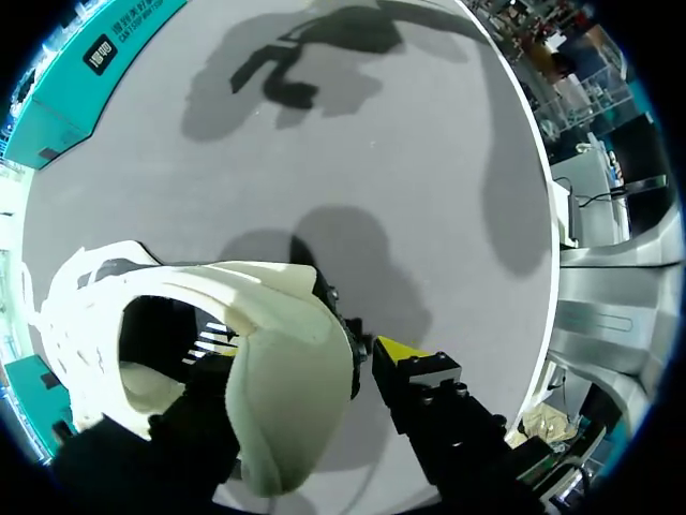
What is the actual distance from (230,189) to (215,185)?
0.046 ft

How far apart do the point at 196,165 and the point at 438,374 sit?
8.08 inches

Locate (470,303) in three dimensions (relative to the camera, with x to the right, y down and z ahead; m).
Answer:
(0.118, 0.040, 0.171)

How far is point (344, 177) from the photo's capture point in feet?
0.53

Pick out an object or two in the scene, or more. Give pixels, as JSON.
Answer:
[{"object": "shoe", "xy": [269, 376]}]

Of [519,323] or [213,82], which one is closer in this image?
[213,82]

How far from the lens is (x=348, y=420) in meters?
0.16

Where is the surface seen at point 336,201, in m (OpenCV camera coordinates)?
(0.000, -0.040, 0.160)

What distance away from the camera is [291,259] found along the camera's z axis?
15.6cm

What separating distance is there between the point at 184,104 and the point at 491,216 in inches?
12.42

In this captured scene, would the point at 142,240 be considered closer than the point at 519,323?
Yes

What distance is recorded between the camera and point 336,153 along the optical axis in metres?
0.16

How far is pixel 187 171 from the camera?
0.483ft

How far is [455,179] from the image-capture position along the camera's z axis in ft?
0.56

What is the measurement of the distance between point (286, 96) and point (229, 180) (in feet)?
0.29

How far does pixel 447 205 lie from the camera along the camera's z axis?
0.17 metres

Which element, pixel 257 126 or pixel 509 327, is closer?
pixel 257 126

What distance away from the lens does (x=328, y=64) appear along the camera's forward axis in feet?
0.53
